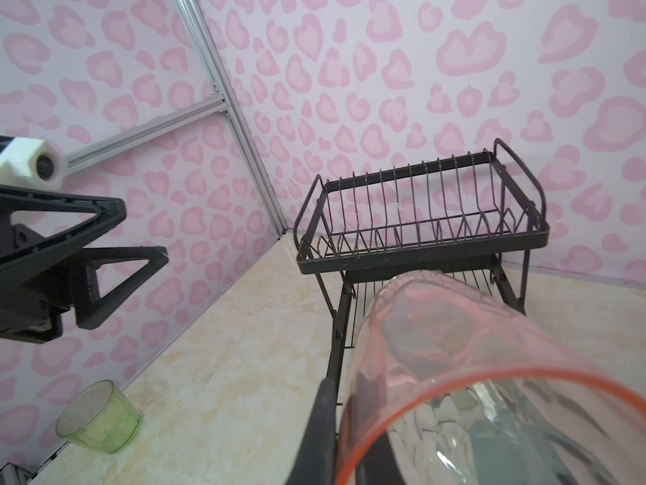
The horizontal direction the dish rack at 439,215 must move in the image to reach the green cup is left.
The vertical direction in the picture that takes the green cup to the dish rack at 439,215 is up.
